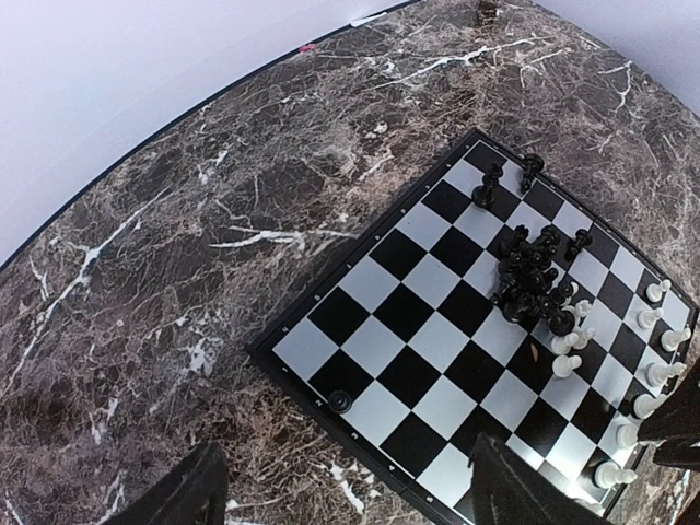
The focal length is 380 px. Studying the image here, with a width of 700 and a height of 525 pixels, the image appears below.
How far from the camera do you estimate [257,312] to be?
10.99 inches

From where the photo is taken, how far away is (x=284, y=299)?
0.282 metres

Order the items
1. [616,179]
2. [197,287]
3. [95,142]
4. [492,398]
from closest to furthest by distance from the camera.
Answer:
[492,398] → [197,287] → [616,179] → [95,142]

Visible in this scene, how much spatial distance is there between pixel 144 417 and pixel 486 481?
0.849 feet

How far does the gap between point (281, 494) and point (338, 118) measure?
33.6 centimetres

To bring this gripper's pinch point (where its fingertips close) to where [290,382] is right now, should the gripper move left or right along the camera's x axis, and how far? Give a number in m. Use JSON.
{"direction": "left", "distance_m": 0.036}

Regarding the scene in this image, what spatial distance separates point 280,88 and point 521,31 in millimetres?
363

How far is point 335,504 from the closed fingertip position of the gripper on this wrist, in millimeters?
165

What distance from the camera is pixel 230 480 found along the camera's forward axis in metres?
0.227

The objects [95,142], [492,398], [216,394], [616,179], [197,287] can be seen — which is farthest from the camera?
[95,142]

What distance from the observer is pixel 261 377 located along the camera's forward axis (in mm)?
258

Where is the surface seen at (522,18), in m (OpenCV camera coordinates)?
(0.283, -0.383, 0.451)

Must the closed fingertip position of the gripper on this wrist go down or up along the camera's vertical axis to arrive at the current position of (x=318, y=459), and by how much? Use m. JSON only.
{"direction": "down", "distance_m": 0.079}

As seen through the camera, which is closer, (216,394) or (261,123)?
(216,394)

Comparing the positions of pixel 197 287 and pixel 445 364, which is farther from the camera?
pixel 197 287

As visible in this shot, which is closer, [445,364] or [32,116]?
[445,364]

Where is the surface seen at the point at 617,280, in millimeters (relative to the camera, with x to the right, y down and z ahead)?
(229, 14, 252)

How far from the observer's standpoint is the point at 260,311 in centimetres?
27.9

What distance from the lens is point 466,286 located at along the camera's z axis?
0.259 m

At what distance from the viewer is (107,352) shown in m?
0.270

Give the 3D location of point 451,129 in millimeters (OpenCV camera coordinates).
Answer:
(110, -133, 347)

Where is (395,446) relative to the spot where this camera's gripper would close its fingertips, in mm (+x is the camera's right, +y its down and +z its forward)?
(32, 62, 126)

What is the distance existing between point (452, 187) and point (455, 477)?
0.219 meters

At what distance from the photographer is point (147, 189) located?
0.338 metres

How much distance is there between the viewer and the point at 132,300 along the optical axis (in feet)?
0.947

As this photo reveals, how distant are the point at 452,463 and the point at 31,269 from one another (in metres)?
0.435

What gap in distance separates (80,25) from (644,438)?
0.552 metres
